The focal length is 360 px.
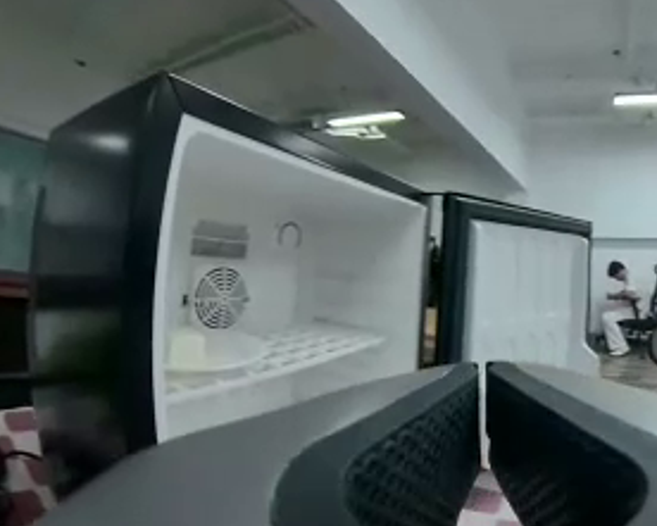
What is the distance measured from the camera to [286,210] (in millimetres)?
576

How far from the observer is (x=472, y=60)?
251.5 cm

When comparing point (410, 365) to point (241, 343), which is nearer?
point (241, 343)

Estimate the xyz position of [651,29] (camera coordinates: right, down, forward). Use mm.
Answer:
(2797, -2140, 1928)

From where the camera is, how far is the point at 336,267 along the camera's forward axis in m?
0.604

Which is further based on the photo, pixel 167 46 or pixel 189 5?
pixel 167 46

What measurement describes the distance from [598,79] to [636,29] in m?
0.902

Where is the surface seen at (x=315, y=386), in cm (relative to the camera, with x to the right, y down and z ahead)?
(-2.8, 20.5, 63.0)

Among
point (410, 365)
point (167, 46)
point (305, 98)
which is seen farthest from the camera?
point (305, 98)

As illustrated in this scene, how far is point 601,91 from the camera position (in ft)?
9.665

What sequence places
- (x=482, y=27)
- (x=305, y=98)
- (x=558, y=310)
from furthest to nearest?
(x=305, y=98), (x=482, y=27), (x=558, y=310)

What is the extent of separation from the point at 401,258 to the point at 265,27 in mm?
3303

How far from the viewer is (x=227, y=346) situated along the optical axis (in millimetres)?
443

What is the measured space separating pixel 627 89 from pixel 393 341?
432.4 cm

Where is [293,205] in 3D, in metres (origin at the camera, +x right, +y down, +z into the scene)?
(-0.052, -0.082, 0.551)

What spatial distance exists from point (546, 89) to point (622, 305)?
9.357ft

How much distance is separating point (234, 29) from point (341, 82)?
1.358 metres

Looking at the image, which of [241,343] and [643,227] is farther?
[643,227]

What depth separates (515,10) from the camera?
7.880 ft

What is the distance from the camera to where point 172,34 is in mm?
3280

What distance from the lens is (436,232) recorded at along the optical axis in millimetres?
516

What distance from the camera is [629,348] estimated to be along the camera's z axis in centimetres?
325.3

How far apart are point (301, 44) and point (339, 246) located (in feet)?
11.035
